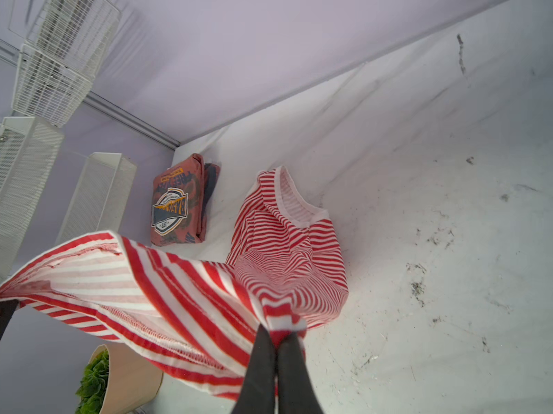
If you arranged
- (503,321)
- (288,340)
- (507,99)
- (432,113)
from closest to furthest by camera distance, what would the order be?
(288,340), (503,321), (507,99), (432,113)

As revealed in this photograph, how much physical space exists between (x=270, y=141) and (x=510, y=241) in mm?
434

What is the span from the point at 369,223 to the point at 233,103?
48.2 centimetres

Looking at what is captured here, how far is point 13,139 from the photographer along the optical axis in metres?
0.545

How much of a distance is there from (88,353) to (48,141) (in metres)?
0.536

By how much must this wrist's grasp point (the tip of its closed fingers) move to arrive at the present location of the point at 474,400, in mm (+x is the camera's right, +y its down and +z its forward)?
(204, 138, 151)

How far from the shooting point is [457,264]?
282mm

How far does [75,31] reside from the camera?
0.464 metres

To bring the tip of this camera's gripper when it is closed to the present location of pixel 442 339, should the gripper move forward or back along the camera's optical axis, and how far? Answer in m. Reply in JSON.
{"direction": "forward", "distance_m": 0.177}

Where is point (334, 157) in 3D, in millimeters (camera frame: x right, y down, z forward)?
(106, -86, 426)

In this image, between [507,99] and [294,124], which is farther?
[294,124]

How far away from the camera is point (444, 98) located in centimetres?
34.0

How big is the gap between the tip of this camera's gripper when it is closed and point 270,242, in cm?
33.1

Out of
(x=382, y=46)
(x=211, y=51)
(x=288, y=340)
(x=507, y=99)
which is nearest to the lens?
(x=288, y=340)

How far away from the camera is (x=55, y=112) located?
471mm

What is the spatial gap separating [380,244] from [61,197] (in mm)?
785

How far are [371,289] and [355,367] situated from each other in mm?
99

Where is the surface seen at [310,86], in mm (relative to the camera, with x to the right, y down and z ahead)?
(77, -257, 523)

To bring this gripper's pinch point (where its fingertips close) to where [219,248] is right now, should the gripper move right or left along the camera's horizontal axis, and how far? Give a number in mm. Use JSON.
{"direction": "left", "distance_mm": 132}

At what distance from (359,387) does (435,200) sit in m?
0.250

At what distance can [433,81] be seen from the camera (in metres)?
0.356

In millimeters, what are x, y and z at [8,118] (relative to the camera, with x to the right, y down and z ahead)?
(-588, -183, 498)

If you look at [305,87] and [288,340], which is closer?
[288,340]

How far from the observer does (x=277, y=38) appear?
44.4 centimetres

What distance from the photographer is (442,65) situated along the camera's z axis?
353 millimetres

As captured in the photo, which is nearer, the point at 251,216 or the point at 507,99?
the point at 507,99

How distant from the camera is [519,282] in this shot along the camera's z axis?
248mm
